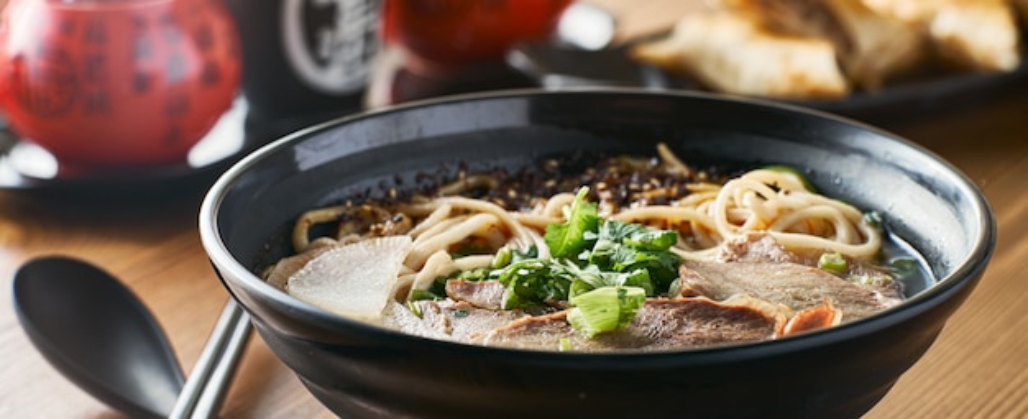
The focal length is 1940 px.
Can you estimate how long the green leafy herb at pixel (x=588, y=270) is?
Approx. 0.065 m
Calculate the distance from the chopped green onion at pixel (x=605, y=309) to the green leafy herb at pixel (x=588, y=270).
Approx. 0.048 m
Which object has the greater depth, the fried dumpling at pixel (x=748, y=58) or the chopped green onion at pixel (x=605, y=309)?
The fried dumpling
